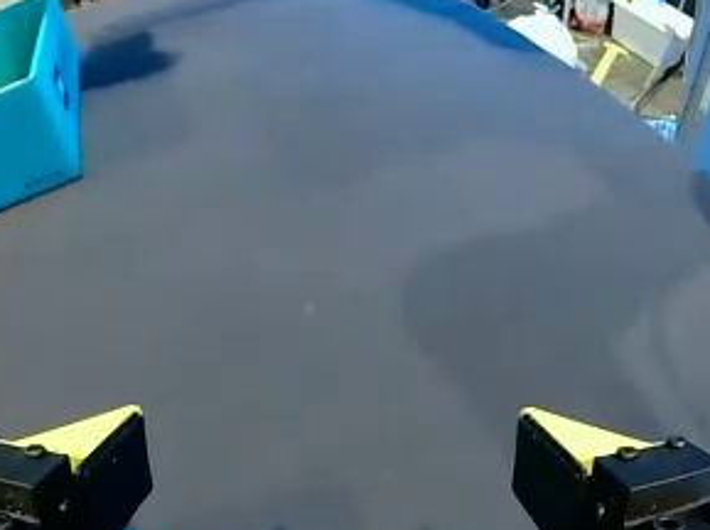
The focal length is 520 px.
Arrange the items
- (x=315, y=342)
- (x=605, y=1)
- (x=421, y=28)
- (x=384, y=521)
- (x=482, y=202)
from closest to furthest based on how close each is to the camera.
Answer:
(x=384, y=521) < (x=315, y=342) < (x=482, y=202) < (x=421, y=28) < (x=605, y=1)

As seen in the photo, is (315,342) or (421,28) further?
(421,28)

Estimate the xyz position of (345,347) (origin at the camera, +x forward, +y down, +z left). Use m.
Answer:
(0.388, 0.062, 0.007)

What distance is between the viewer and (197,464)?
1.083 feet

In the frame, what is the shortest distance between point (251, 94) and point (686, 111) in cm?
78.7

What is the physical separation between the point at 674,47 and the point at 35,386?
101.89 inches

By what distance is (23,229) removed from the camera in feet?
1.59

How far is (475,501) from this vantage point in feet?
1.01

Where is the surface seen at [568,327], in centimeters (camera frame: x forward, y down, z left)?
(38.6, 5.2, -16.9)

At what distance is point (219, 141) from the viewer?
560 mm

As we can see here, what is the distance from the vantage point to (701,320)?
1.236 feet

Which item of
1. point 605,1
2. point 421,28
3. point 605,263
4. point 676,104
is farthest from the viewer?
point 605,1

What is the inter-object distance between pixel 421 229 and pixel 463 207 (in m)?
0.05

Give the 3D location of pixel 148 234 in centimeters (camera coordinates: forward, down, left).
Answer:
(47.3, -2.7, 19.9)

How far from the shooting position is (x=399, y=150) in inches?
20.90

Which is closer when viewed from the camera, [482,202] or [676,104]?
[482,202]

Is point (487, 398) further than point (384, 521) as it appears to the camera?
Yes

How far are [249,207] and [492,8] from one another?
8.123 feet

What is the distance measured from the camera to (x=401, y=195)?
489 mm

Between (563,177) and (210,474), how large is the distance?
421 mm

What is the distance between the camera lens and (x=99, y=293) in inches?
16.88

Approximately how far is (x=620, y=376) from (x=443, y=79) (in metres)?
0.42

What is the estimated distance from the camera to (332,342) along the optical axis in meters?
0.39
